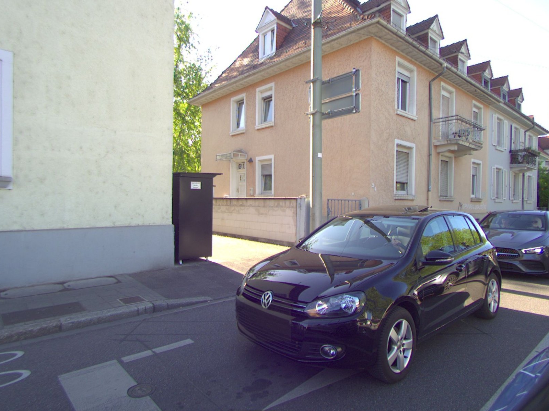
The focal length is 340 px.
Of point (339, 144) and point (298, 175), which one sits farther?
point (298, 175)

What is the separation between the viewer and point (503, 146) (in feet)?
73.6

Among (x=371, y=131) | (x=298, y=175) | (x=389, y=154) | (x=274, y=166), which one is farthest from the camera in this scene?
(x=274, y=166)

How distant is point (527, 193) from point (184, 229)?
2853 centimetres

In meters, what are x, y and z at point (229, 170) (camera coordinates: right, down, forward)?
(-2.52, -1.86, 18.67)

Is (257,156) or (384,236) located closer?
(384,236)

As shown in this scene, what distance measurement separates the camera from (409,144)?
1442cm

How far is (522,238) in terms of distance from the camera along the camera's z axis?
24.6 ft

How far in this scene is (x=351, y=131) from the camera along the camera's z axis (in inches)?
506

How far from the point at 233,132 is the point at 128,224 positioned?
488 inches

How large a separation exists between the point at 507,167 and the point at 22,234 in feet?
86.7

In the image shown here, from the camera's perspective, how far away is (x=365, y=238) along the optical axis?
17.6 feet

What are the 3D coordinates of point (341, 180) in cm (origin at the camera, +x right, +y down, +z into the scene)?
(256, -93, 1324)

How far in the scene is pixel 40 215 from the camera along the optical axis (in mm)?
5513

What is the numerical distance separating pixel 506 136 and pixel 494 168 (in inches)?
126

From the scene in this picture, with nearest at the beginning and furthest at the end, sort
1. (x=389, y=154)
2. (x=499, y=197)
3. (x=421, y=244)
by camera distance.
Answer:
(x=421, y=244) → (x=389, y=154) → (x=499, y=197)

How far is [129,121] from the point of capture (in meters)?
6.48

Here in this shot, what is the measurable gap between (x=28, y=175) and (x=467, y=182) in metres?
19.2

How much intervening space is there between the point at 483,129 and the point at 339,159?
12.0m

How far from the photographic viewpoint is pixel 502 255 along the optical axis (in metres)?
7.55

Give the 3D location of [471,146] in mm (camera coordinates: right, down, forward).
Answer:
(9425, -2750, 16823)

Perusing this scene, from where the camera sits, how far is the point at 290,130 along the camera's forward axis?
49.8ft

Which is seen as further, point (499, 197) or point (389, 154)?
point (499, 197)
